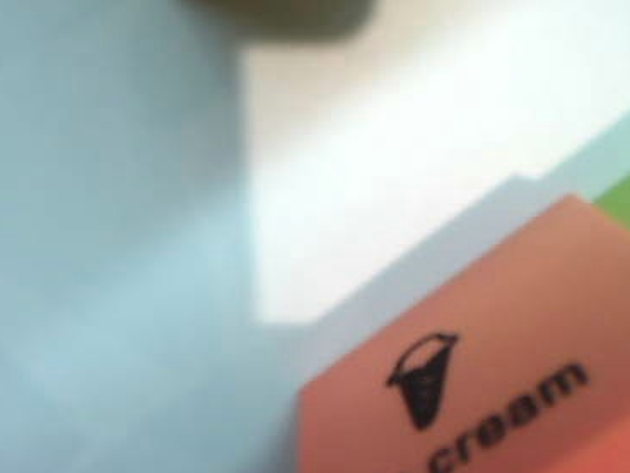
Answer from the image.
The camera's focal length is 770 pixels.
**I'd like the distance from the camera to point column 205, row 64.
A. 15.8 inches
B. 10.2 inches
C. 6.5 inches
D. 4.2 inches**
D. 4.2 inches

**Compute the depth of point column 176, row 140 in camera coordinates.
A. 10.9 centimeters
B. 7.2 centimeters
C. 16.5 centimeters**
A. 10.9 centimeters

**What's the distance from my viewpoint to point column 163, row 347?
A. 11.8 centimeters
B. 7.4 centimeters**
A. 11.8 centimeters

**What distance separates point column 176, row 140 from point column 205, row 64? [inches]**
0.4 inches.

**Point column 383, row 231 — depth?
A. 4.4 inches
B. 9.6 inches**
A. 4.4 inches

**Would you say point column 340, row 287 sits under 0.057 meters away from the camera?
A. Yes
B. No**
B. No

